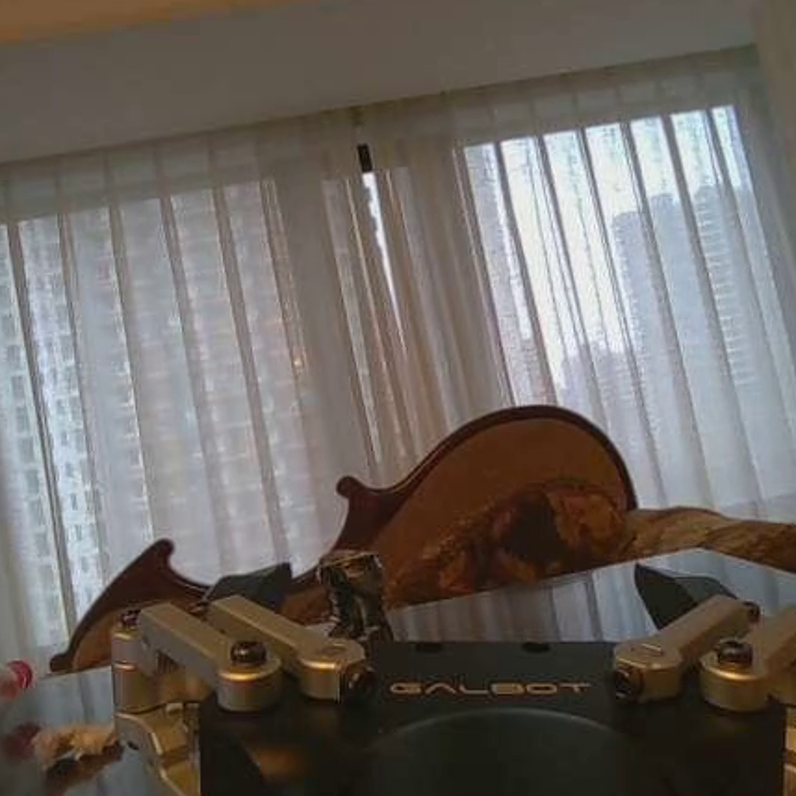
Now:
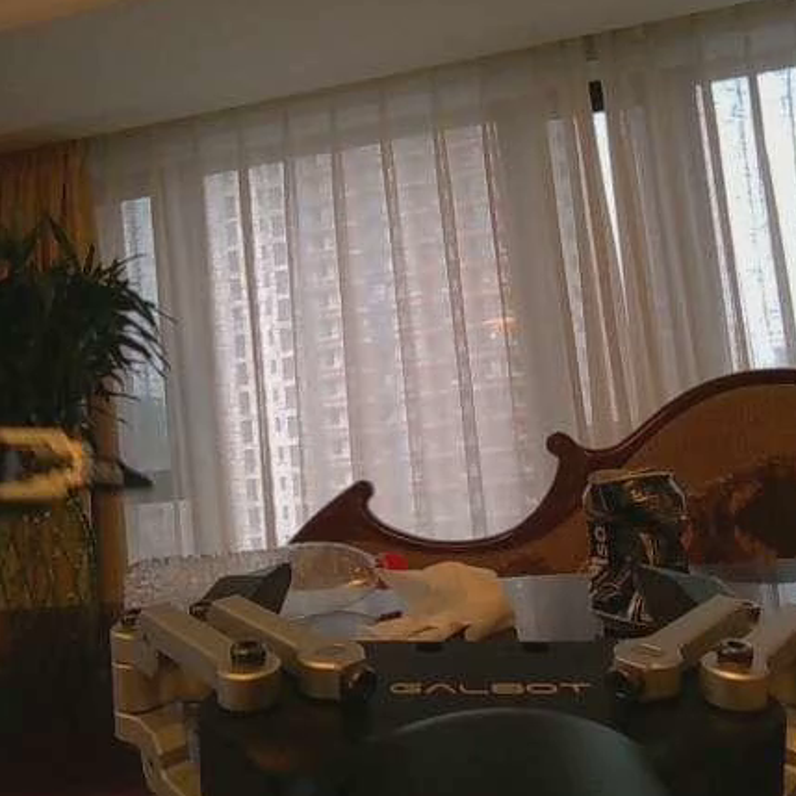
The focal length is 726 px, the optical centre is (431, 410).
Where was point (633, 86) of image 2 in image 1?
[397, 149]
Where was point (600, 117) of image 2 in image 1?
[369, 178]
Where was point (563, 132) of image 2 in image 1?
[336, 192]
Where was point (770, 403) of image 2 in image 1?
[524, 437]
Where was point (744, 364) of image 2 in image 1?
[507, 401]
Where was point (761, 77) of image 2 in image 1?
[505, 145]
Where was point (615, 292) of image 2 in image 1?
[394, 338]
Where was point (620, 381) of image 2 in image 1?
[405, 420]
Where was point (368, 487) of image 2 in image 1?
[168, 547]
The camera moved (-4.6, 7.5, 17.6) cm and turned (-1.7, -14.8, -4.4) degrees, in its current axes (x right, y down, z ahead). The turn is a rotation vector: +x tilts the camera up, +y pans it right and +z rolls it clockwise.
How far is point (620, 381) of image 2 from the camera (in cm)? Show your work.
Same point in image 1: (405, 420)
Lens distortion: small
Corrected for the turn = (405, 420) rotated by (1.7, 14.8, 4.4) degrees = (595, 404)
Disparity in x = 595 - 620 = -25 px
Pixels from centre = 595 - 431 = 164 px
Depth = (focal length · move right - pixels from centre · move ahead) / disparity = (726 · (-4.6) - 164 · 17.6) / (-25) = (-3339.6 - 2886.4) / (-25) = -6226 / (-25) = 249.0 cm
